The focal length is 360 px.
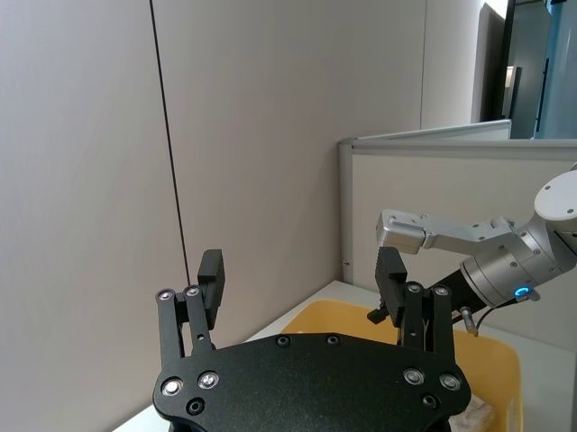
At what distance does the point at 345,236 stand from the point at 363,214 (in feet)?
0.270

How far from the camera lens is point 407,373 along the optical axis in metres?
0.111

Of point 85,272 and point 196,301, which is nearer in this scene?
point 196,301

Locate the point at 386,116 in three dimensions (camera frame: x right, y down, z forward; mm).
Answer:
(262, -268, 940)

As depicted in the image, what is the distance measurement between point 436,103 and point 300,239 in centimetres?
77.2

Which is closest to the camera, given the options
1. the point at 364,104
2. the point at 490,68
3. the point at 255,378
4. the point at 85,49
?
the point at 255,378

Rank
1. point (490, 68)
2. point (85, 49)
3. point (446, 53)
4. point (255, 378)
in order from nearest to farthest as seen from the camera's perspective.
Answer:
point (255, 378) < point (85, 49) < point (446, 53) < point (490, 68)

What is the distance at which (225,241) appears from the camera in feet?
1.973

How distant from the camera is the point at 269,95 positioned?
61.1 cm

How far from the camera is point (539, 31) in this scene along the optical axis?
277.0cm

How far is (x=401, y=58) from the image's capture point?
3.101 feet

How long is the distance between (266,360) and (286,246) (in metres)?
0.616

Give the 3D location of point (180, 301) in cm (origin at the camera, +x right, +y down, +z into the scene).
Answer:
(-4.7, 3.7, 15.4)

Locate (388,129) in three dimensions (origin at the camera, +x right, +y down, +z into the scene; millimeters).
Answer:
(273, -240, 962)

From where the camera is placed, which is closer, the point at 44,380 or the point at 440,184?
the point at 44,380

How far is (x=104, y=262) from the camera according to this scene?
0.441 metres

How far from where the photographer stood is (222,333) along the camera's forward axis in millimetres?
644

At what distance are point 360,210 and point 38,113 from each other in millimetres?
614

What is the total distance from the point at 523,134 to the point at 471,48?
6.846 feet

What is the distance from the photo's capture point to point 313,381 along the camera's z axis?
0.109m

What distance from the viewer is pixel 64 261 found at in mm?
404

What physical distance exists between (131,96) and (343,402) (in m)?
0.438

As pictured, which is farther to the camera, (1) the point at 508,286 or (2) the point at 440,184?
(2) the point at 440,184
